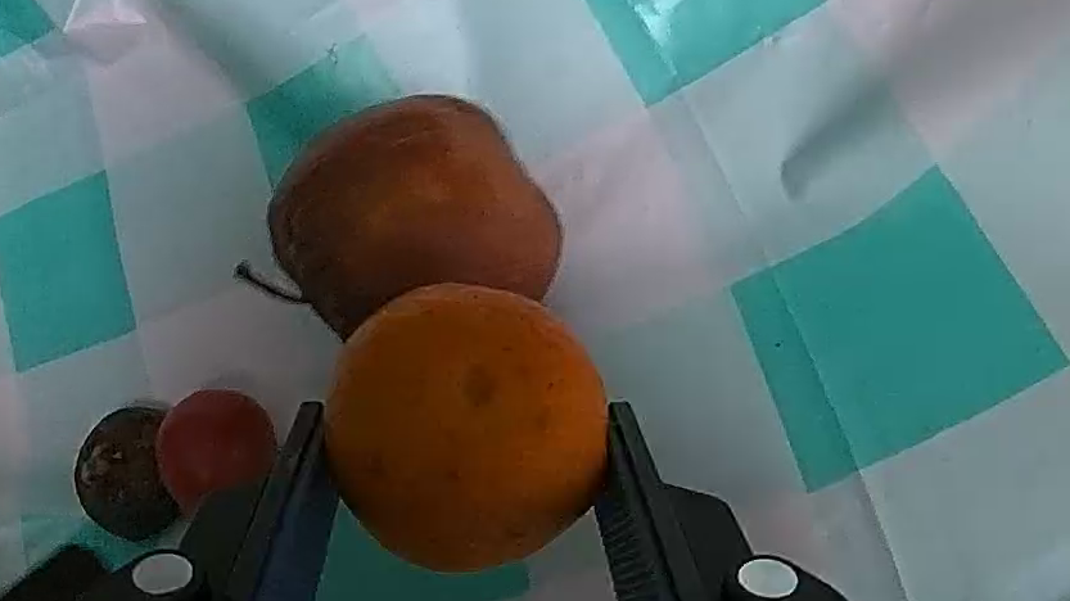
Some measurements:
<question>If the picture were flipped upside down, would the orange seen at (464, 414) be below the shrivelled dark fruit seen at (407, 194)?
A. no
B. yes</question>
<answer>A</answer>
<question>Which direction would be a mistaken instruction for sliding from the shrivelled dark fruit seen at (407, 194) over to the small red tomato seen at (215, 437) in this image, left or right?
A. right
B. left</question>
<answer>A</answer>
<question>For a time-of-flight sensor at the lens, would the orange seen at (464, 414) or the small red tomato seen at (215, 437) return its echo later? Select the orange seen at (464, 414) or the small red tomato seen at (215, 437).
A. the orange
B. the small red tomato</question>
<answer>B</answer>
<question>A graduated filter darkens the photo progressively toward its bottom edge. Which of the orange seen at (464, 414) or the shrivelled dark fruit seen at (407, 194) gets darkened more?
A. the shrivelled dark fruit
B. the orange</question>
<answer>B</answer>
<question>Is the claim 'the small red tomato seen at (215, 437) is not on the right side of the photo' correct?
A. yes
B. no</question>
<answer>A</answer>
